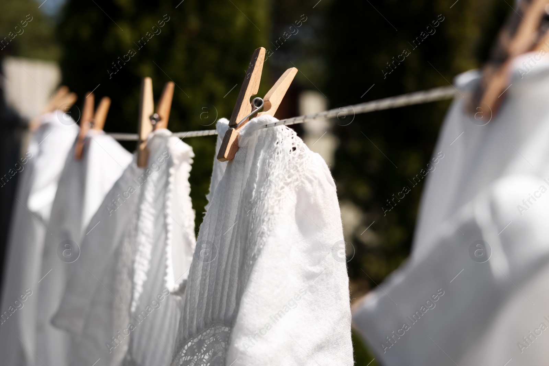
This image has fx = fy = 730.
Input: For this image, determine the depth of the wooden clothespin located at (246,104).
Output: About 42 cm
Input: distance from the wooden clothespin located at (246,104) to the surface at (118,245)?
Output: About 18 cm
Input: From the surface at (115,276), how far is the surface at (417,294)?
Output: About 22 cm
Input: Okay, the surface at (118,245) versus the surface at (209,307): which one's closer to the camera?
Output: The surface at (209,307)
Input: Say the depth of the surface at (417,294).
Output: About 52 cm
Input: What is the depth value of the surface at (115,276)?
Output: About 52 cm
